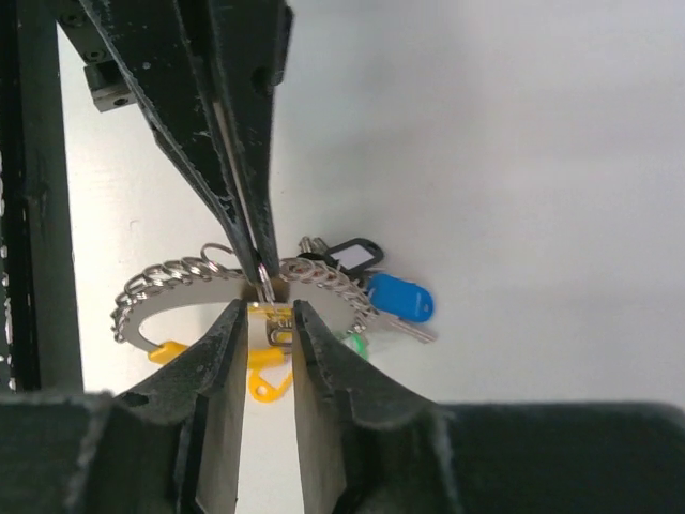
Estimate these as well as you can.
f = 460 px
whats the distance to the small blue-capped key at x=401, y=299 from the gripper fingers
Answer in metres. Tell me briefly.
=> The distance from the fingertips to the small blue-capped key at x=401, y=299 is 0.147 meters.
